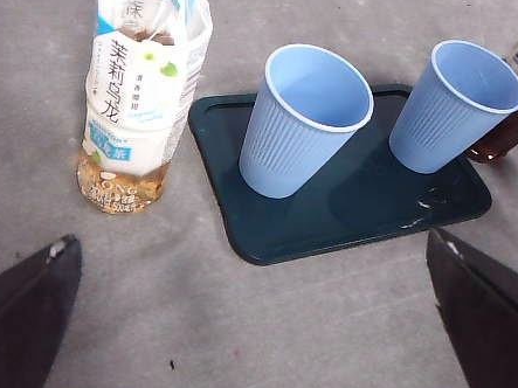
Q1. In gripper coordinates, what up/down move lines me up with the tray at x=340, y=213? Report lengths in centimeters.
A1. down by 15.6 cm

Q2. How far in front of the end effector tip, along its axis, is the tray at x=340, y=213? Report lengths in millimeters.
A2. 282 mm

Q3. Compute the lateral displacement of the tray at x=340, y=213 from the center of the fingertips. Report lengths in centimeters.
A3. right by 7.0 cm

